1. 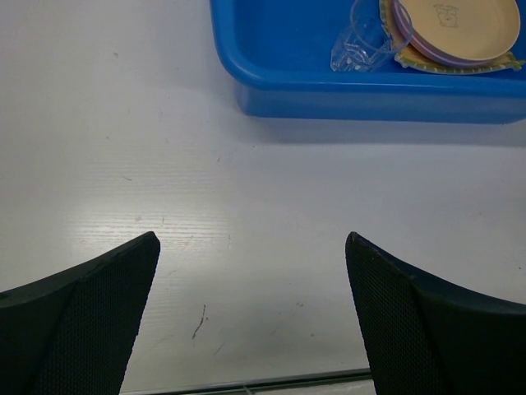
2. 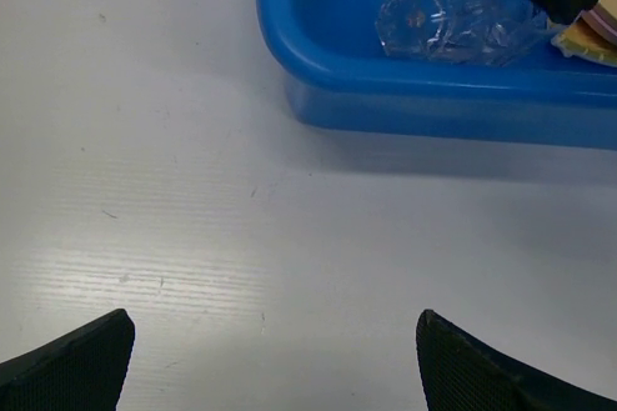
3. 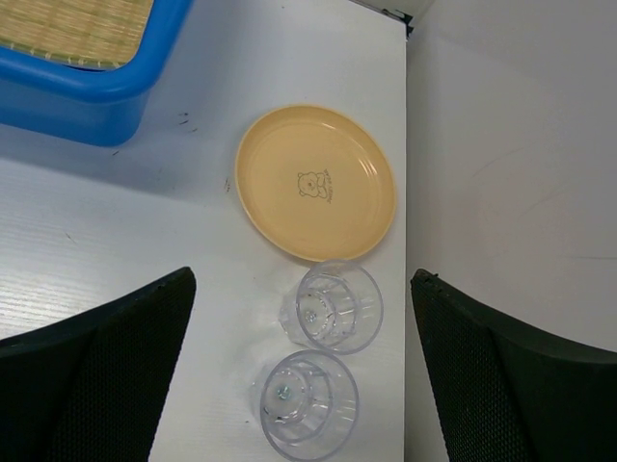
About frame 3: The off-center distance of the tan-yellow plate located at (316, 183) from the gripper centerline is 0.3 cm right.
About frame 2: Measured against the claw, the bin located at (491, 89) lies right.
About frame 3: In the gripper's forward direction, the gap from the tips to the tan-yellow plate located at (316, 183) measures 25.6 cm.
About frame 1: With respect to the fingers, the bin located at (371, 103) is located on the right.
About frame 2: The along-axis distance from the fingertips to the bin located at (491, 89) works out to 18.0 cm.
